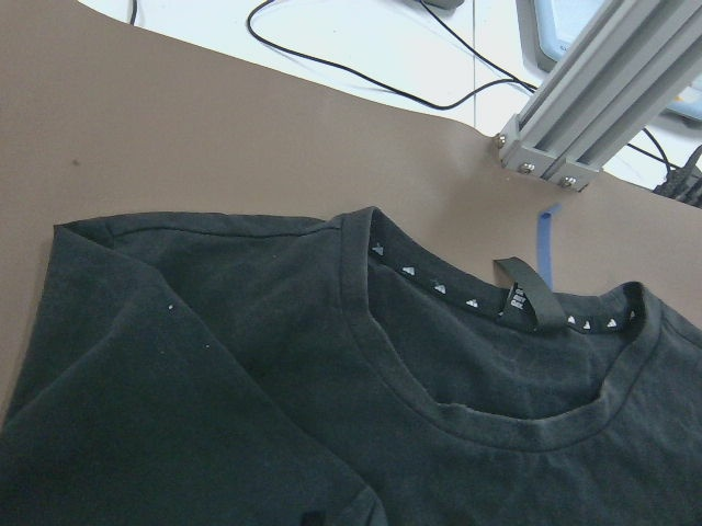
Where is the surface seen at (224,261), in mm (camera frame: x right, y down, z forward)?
(-64, -2, 255)

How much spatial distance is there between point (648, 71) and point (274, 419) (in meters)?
0.27

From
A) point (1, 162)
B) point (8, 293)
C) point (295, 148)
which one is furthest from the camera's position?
point (295, 148)

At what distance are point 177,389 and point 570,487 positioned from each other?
0.19m

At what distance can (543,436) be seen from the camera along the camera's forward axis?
0.26 meters

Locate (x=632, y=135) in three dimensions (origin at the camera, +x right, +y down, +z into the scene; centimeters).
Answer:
(17.4, -8.1, 31.5)

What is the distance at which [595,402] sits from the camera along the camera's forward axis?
0.897 ft

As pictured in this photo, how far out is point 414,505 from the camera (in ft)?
0.75

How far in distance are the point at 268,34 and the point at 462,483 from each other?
0.47 meters

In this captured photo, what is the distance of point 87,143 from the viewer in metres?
0.28

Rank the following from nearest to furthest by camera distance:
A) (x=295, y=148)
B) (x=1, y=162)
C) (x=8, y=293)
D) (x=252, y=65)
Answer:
(x=8, y=293)
(x=1, y=162)
(x=295, y=148)
(x=252, y=65)

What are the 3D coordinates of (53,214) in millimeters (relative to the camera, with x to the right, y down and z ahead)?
(-147, -26, 251)

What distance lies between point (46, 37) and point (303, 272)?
8.42 inches

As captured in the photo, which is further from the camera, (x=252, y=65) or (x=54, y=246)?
(x=252, y=65)

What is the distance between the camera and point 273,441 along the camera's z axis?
0.22 meters

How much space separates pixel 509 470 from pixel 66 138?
0.932ft

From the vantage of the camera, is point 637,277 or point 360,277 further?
point 637,277

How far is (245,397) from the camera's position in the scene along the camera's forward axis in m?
0.23

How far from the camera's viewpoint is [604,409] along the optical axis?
10.78 inches

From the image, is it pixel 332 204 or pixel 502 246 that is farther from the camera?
pixel 502 246

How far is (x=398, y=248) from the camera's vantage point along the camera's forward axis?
292mm

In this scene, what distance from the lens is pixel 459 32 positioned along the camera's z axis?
0.62 meters

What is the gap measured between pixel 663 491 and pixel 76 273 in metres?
0.31
